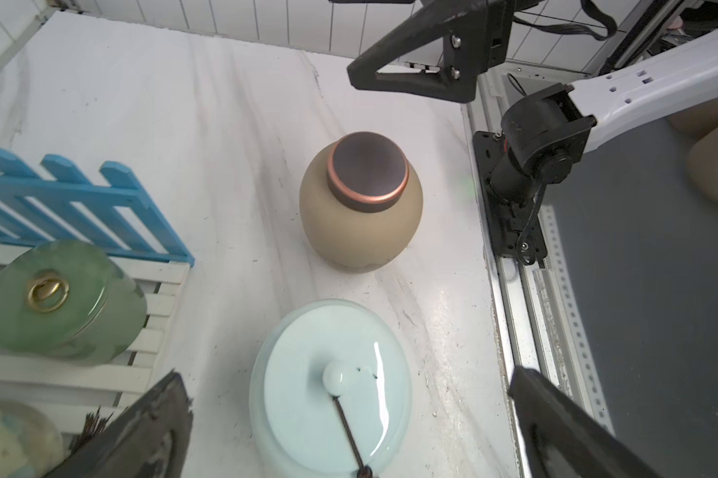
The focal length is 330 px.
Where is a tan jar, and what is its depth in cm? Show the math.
Pixel: (361, 187)
Endpoints: (328, 146), (392, 258)
Apparent size = √((392 − 328)² + (258 − 146)²) = 129 px
True size ≈ 11.2 cm
Depth = focal length × true size ÷ apparent size = 330 × 11.2 ÷ 129 = 28.7 cm
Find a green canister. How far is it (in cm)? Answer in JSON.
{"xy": [65, 304], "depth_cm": 22.7}
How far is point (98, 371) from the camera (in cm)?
29.2
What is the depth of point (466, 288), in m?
0.391
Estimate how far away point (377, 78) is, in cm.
19.5
